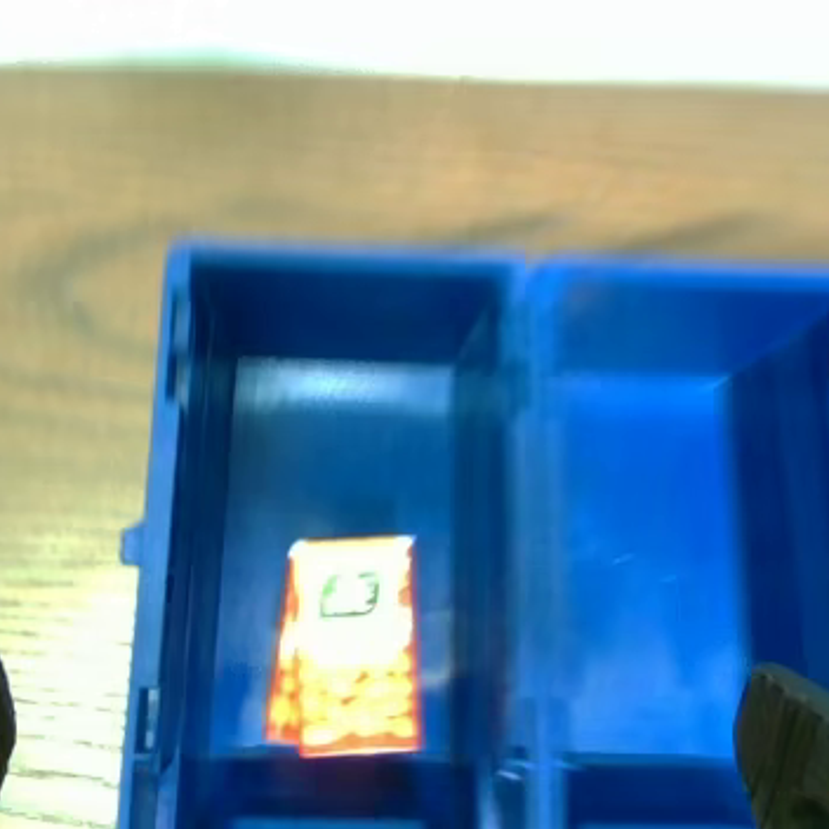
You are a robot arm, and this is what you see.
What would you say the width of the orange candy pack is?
About 4.0 cm
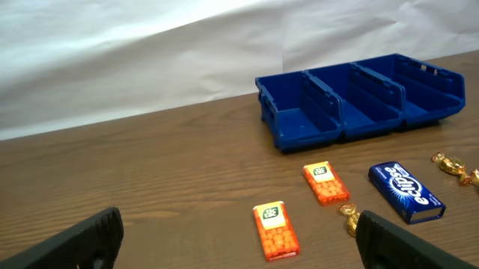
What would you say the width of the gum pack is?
About 4.2 cm
